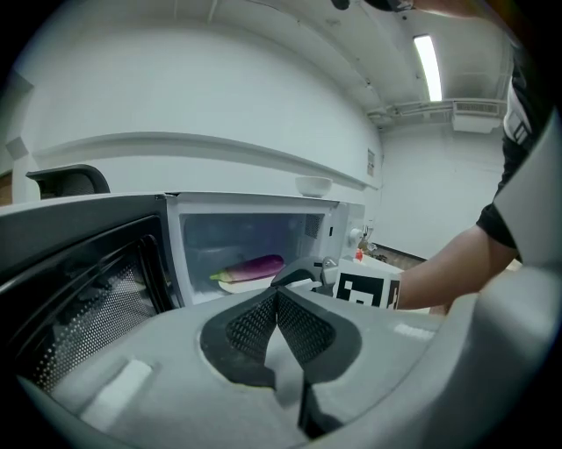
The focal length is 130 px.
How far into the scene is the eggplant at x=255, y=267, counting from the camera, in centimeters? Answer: The depth is 29.2 cm.
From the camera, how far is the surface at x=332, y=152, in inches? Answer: 65.9 in from the camera.
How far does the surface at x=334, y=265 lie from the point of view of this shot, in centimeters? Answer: It's 16.6 cm away.
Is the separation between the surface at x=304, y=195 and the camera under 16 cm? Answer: nope
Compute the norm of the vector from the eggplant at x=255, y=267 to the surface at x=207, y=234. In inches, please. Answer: That's roughly 9.8 in.
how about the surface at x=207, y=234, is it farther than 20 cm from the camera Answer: yep
